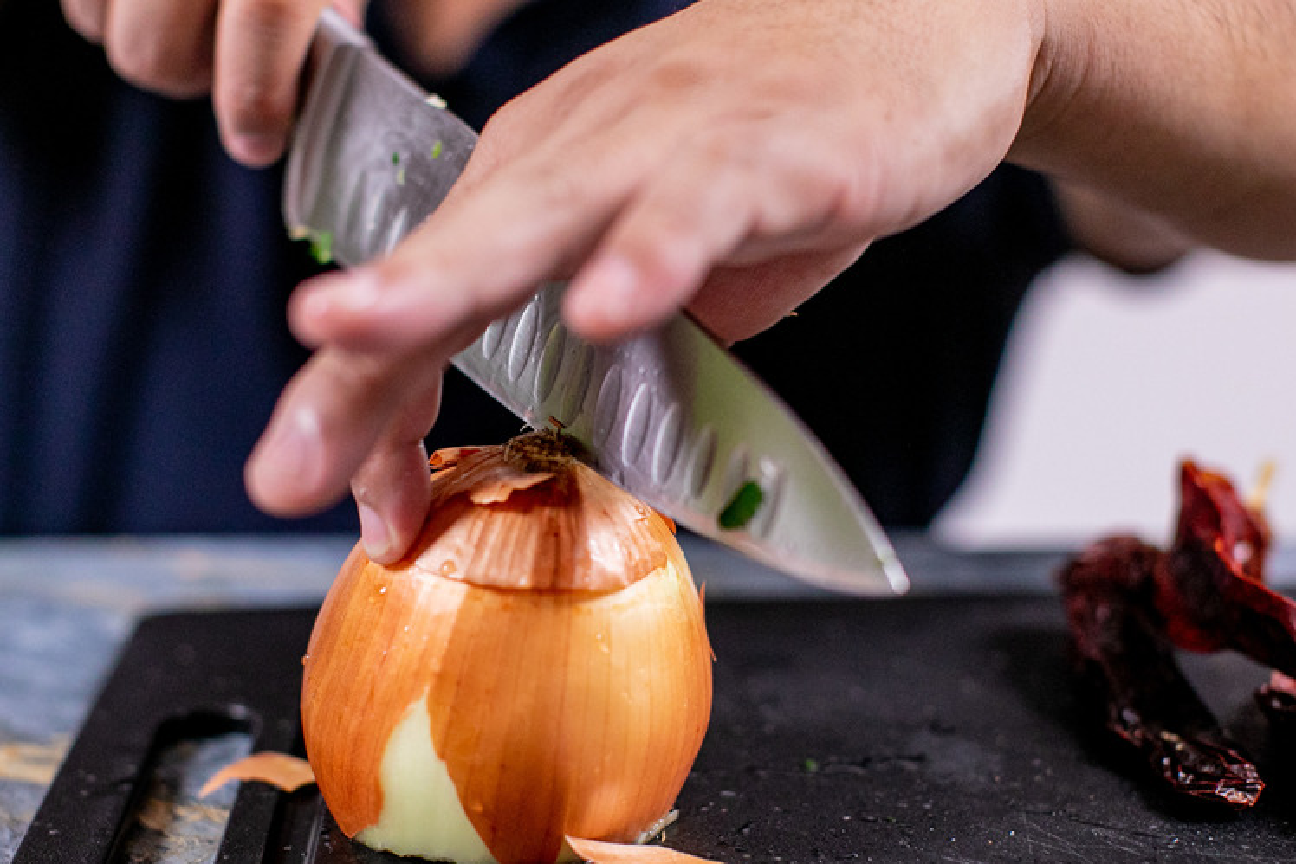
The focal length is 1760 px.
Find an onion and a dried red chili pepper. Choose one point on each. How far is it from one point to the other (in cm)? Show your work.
Onion: pixel (511, 669), depth ≈ 35.3 cm
Dried red chili pepper: pixel (1147, 676), depth ≈ 45.4 cm
Gap across the image ≈ 16.1 cm
Depth gap = 45.4 − 35.3 = 10.1 cm
Distance = √(gap across the image² + depth gap²) = √(16.1² + 10.1²) = 19.0 cm
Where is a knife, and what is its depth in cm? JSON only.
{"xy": [560, 374], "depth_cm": 37.0}
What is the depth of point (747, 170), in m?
0.295
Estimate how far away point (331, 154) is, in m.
0.416
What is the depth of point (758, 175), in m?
0.296
